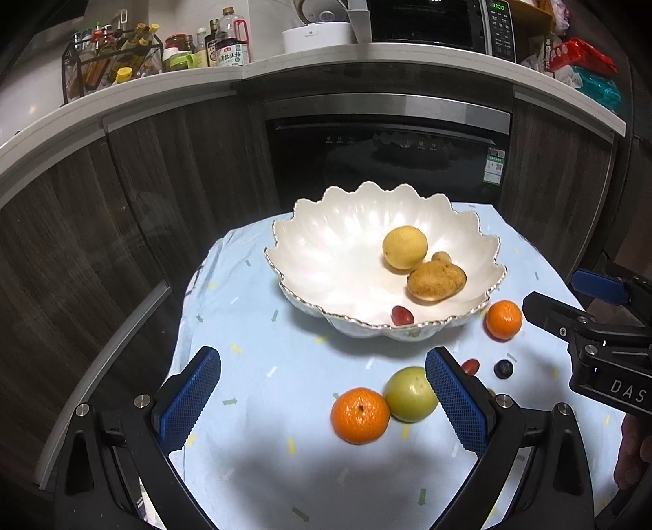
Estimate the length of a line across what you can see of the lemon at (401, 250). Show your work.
Actual size ≈ 5.7 cm
Edges: (388, 264), (421, 231)
Size in the image = √((421 - 388)² + (264 - 231)²) = 47 px
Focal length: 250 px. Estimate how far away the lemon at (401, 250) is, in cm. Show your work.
Depth = focal length · actual size / size in the image = 250 · 5.7 / 47 = 30.3 cm
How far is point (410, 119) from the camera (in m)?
0.43
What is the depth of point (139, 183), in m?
0.33
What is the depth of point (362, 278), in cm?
31.3
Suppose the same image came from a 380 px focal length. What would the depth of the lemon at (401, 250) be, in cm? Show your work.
Depth = focal length · actual size / size in the image = 380 · 5.7 / 47 = 46.1 cm
